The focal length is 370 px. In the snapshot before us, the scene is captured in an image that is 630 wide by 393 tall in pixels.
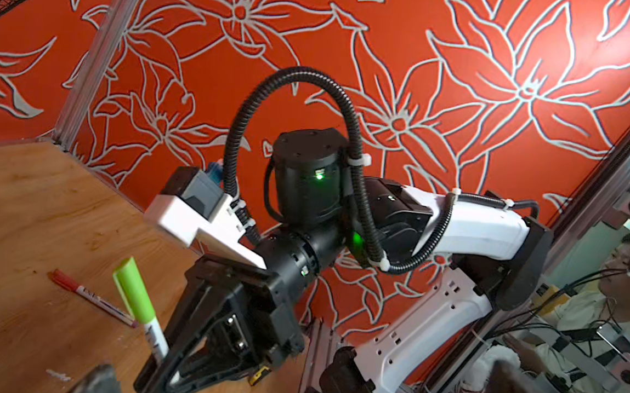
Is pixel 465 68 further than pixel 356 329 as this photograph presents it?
No

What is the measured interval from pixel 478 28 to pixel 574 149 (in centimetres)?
29.0

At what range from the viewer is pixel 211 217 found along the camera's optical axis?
0.847 feet

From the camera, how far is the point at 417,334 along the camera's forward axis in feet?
1.694

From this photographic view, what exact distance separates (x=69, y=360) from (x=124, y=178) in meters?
0.512

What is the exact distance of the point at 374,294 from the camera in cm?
86.3

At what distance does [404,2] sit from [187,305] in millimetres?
682

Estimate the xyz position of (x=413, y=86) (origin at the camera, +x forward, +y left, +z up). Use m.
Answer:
(0.754, -0.198, 0.212)

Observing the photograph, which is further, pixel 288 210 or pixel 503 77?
pixel 503 77

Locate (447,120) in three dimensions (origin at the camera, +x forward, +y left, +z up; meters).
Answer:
(0.761, -0.268, 0.147)

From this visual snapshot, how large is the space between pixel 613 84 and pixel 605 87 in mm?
15

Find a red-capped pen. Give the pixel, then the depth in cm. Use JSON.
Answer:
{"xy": [92, 296], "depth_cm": 53.5}

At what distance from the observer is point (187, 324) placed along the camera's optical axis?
0.856 ft

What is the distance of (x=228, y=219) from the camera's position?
0.271 meters

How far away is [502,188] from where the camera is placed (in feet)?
2.551

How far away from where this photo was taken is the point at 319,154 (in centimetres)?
29.7

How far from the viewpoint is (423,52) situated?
29.08 inches
